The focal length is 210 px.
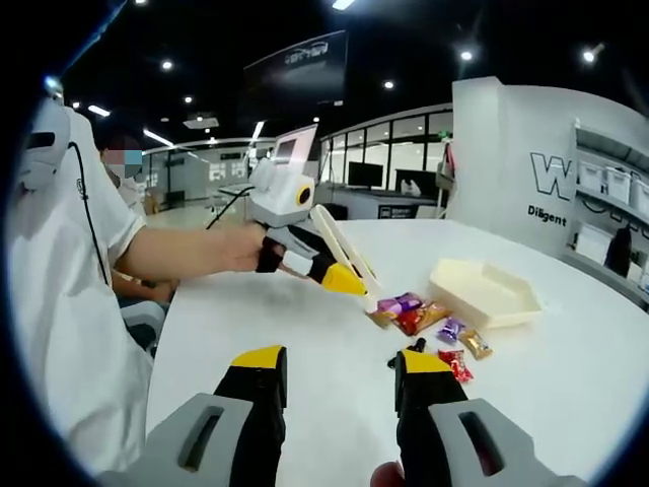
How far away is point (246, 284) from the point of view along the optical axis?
0.317m

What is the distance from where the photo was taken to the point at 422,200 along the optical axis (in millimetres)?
2426

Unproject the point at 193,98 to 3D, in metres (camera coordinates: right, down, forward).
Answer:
(-2.878, -3.094, 2.661)

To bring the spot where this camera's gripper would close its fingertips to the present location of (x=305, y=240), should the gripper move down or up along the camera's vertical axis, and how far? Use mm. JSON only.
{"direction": "up", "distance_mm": 72}

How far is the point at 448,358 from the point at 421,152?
166.21 inches

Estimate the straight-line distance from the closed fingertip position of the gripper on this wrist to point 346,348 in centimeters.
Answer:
8.8

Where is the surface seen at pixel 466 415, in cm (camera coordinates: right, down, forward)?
(3.9, 4.8, 4.1)

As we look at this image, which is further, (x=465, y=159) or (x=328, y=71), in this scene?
(x=465, y=159)

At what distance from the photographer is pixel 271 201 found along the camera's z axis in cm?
23.7

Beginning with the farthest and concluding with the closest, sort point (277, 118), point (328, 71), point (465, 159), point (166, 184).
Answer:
point (166, 184), point (465, 159), point (277, 118), point (328, 71)

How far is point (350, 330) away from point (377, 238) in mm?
398

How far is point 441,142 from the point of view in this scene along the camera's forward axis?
10.210ft

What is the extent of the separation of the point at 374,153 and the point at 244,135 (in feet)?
10.766

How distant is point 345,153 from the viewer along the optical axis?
5.271 m

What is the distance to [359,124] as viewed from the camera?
4607 mm

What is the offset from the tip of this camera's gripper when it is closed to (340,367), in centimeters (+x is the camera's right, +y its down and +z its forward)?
(-0.9, 5.0, 5.2)

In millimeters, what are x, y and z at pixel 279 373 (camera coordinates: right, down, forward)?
(-26, 53, 82)

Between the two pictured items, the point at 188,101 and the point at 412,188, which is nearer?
the point at 412,188

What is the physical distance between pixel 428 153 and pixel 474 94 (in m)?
1.728

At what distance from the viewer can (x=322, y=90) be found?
58.7 cm

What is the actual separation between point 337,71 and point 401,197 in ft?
6.336

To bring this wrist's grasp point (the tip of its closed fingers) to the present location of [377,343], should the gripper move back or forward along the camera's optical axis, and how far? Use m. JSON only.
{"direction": "forward", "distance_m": 0.085}

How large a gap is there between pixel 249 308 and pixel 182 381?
5.40 inches

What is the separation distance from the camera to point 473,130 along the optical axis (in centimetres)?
190.5

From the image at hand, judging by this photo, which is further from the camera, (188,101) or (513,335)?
(188,101)

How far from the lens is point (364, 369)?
178 millimetres

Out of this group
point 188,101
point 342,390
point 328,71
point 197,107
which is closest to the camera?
point 342,390
